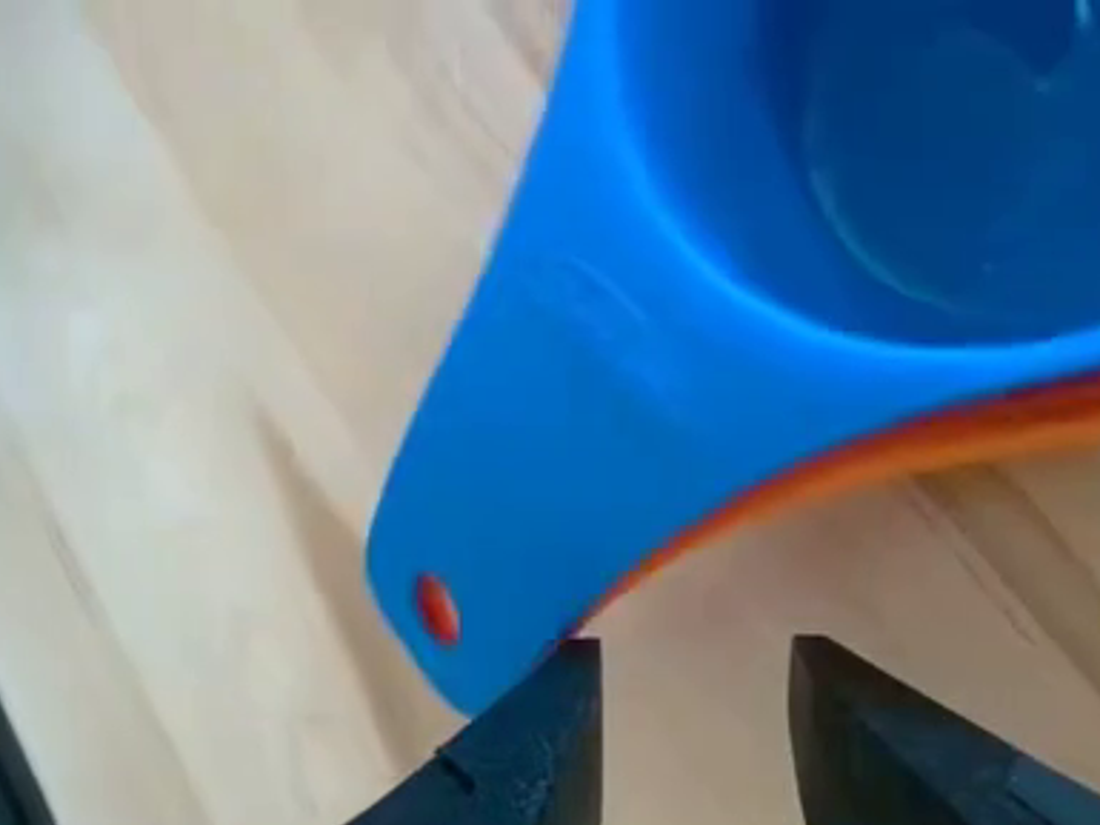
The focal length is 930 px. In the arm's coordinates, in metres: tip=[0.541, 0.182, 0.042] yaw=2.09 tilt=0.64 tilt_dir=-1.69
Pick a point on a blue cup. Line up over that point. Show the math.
Blue cup: pixel (972, 172)
Spot straight below the gripper: (818, 639)
Gap right in the image ≈ 0.024 m
Gap up in the image ≈ 0.066 m
Image right, in the arm's axes = (cos(yaw), sin(yaw)) = (cos(2.09), sin(2.09)) = (-0.496, 0.868)
Image up, in the arm's axes = (-sin(yaw), cos(yaw)) = (-0.868, -0.496)
Move = gap right × image right + gap up × image up = 0.024 × (-0.496, 0.868) + 0.066 × (-0.868, -0.496) = (-0.069, -0.012) m
New position = tip + move = (0.541, 0.182) + (-0.069, -0.012) = (0.472, 0.170) m
Distance to move = √((-0.069)² + (-0.012)²) = 0.070 m
Lined up already (within 0.02 m)? 0.070 ≥ 0.02, so no
